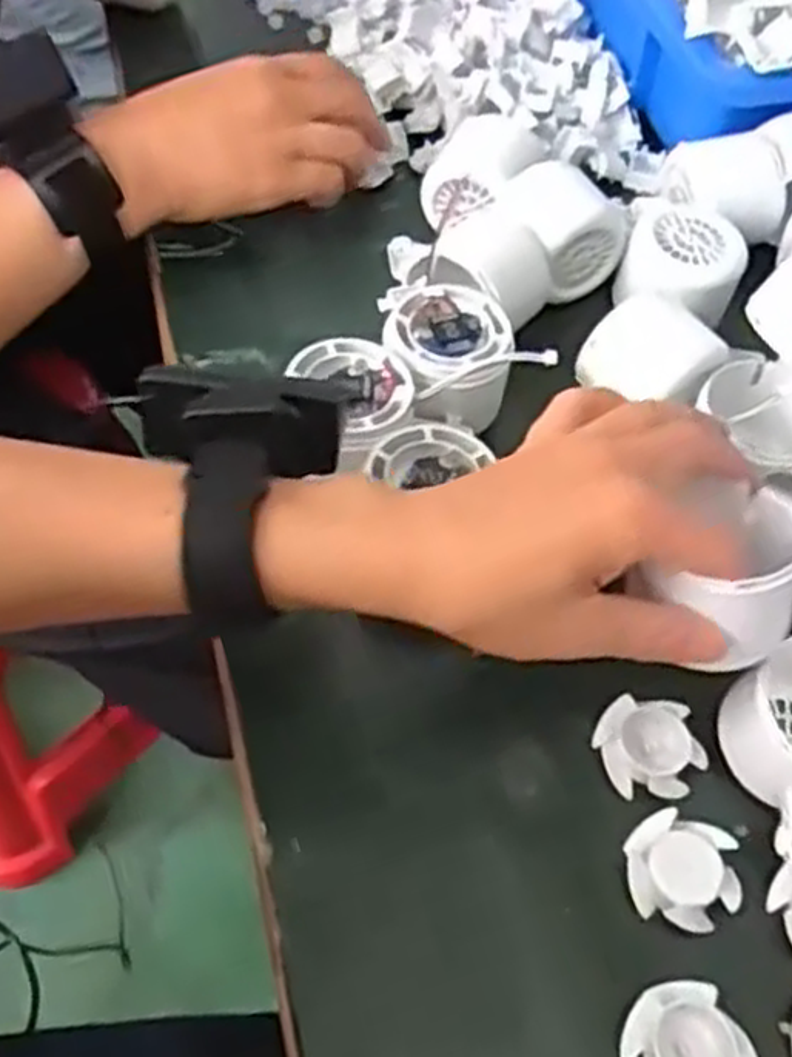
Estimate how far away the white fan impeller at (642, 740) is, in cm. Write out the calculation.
Opposite edges: (592, 747), (703, 747)
Real size ≈ 4.3 cm
Size in pixels = 703 − 592 = 111 px
Focal length ≈ 1060 px
Distance = focal length × real size ÷ size in pixels = 1060 × 4.3 ÷ 111 = 41.1 cm
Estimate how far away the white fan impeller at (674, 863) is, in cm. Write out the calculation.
Opposite edges: (675, 808), (676, 926)
Real size ≈ 4.3 cm
Size in pixels = √((676 − 675)² + (926 − 808)²) = 118 px
Distance = focal length × real size ÷ size in pixels = 1060 × 4.3 ÷ 118 = 38.6 cm
